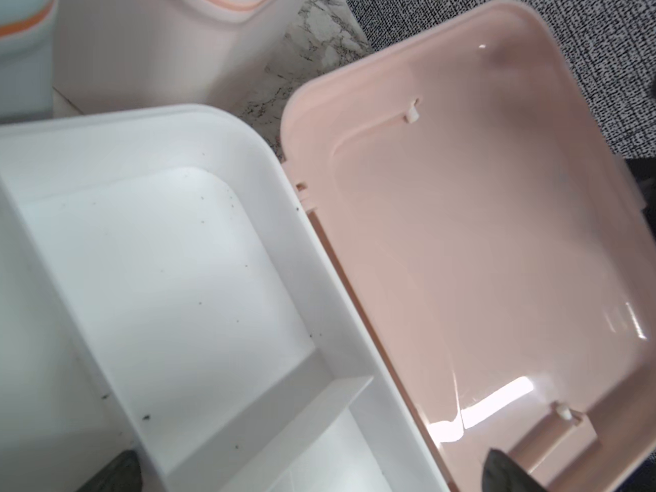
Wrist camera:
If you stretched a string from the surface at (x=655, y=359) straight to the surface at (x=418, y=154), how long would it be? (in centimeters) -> It's about 17.1cm.
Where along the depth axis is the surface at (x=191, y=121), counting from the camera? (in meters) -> That's 0.138m.
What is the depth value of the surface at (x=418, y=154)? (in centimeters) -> 17.7cm, roughly.
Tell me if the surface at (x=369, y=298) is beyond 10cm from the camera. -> yes
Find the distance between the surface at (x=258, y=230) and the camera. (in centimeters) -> It's 14.8cm away.
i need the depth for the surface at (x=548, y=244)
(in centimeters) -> About 19.1cm.
